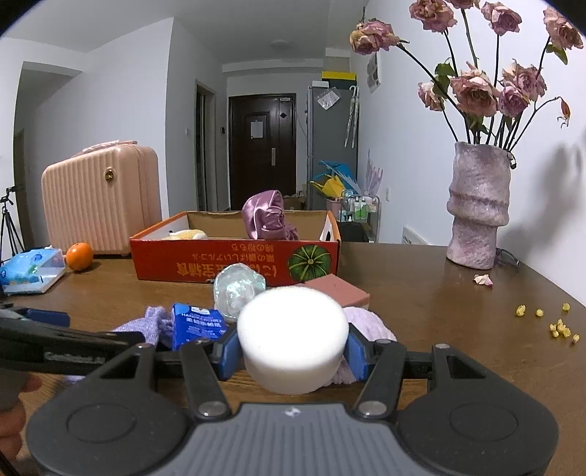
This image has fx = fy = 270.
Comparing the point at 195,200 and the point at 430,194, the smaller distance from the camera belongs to the point at 430,194.
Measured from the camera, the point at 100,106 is two hundred thirteen centimetres away.
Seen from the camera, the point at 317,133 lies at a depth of two hundred seventy-two centimetres.
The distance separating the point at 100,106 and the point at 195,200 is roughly one hundred eighty-one centimetres.
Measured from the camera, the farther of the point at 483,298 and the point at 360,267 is the point at 360,267.
